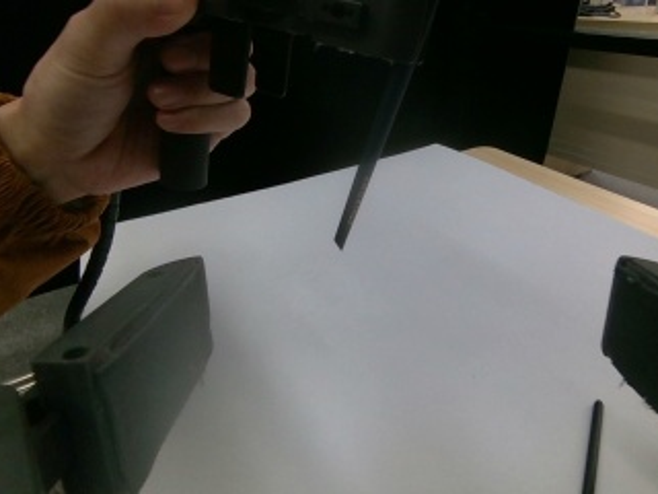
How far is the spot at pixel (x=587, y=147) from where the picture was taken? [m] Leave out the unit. 1.517
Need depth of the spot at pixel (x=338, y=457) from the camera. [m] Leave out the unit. 0.251
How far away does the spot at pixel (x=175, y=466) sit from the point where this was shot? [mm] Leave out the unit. 260
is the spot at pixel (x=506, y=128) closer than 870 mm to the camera no
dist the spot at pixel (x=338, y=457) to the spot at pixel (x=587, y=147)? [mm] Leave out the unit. 1635
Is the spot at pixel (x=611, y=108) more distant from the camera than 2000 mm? no
